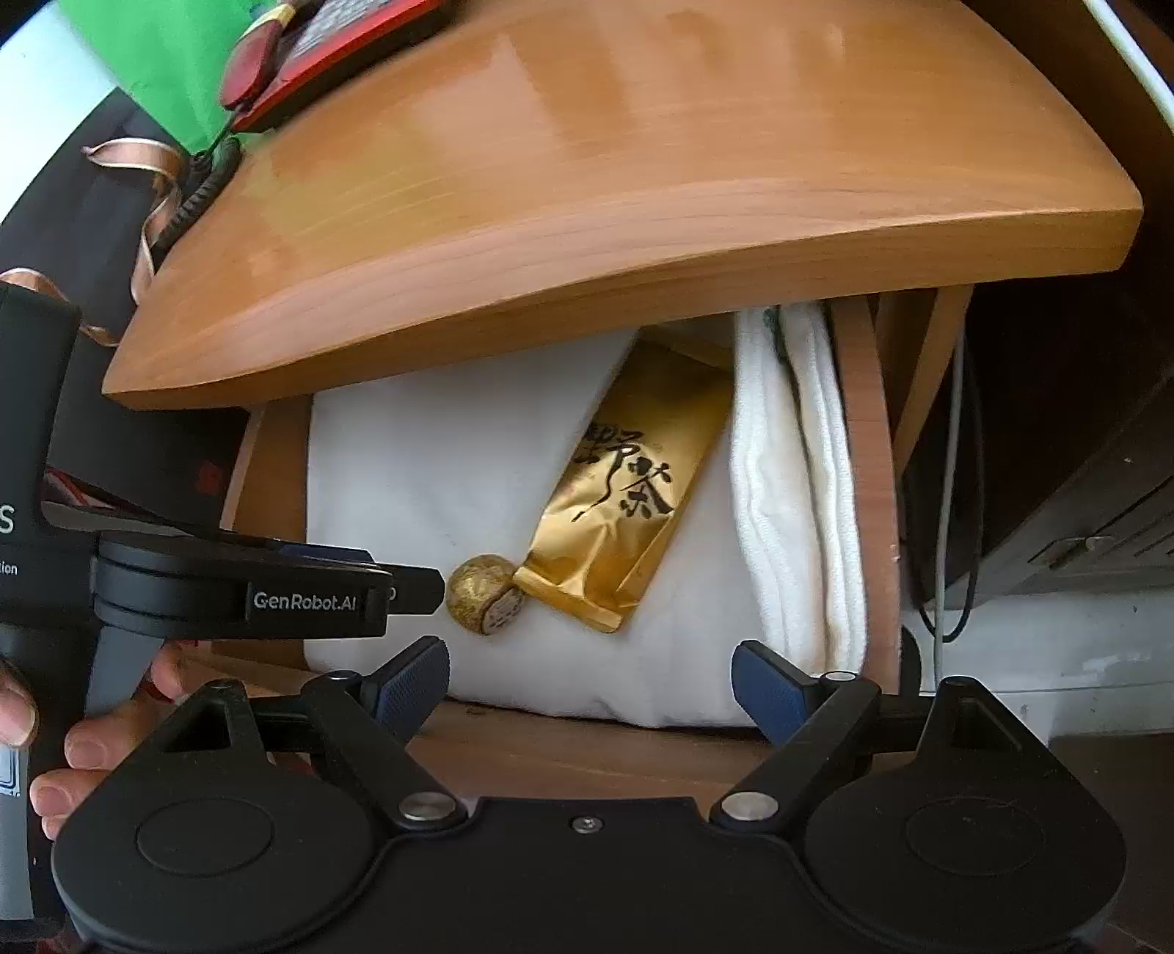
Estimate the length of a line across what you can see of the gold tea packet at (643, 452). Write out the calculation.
Real size: about 12.6 cm
Opposite edges: (563, 612), (691, 358)
Size in the image = sqrt((691 - 563)^2 + (612 - 358)^2) = 284 px
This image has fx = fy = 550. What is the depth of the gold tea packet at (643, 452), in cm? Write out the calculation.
Distance from the camera = focal length * real size / size in the image = 550 * 12.6 / 284 = 24.4 cm
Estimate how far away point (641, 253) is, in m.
0.113
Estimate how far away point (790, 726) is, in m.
0.103
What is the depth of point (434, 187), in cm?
14.3
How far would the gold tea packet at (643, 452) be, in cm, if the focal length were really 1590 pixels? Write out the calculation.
Distance from the camera = focal length * real size / size in the image = 1590 * 12.6 / 284 = 70.5 cm
